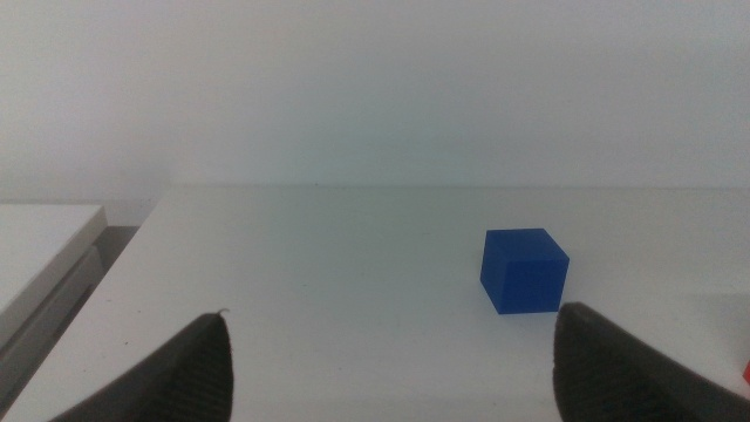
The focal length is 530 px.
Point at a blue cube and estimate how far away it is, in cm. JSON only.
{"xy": [524, 270], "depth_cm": 41.2}
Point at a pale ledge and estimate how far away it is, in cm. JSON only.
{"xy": [48, 253], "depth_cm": 49.8}
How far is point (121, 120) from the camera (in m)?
0.598
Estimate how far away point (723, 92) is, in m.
0.614
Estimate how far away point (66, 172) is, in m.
0.624
